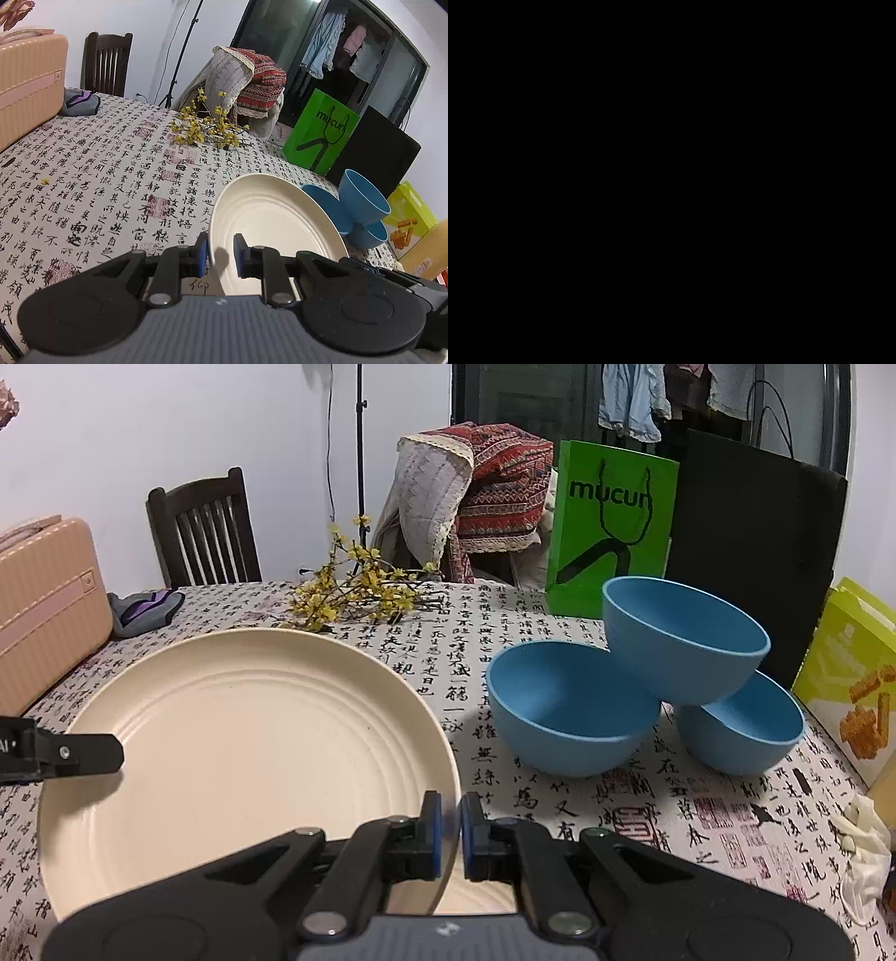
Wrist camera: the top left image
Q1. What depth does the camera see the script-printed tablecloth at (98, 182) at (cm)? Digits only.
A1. 33.6

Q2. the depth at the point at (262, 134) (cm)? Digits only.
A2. 134.1

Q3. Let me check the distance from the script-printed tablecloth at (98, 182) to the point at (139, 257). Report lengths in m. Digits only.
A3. 0.316

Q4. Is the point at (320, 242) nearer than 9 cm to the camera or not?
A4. No

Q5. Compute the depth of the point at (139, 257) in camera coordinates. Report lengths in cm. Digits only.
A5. 8.6

